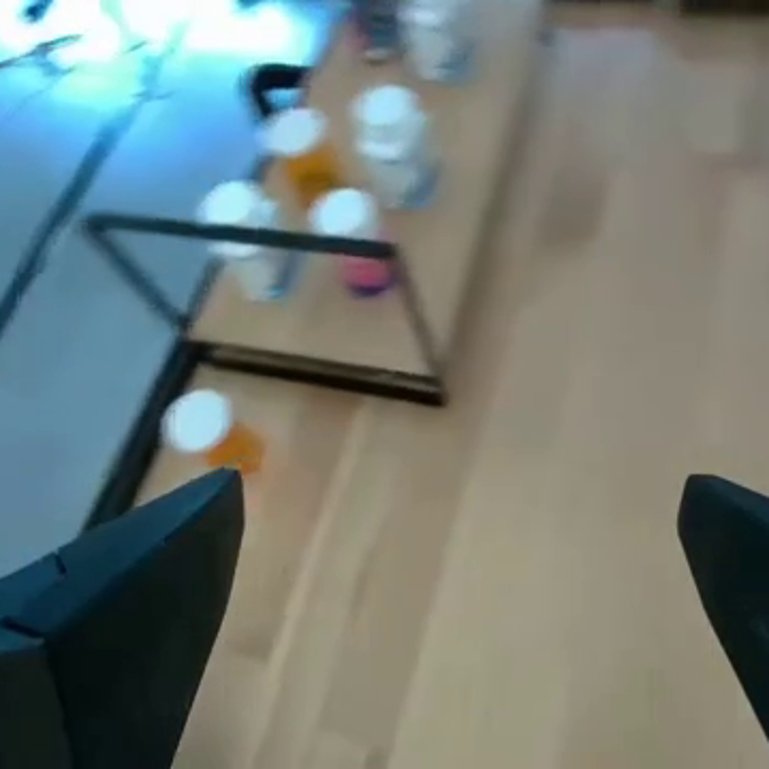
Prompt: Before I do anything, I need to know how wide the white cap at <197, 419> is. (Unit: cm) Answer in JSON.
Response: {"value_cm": 4.6}

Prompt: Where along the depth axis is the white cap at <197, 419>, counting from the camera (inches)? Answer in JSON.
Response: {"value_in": 18.4}

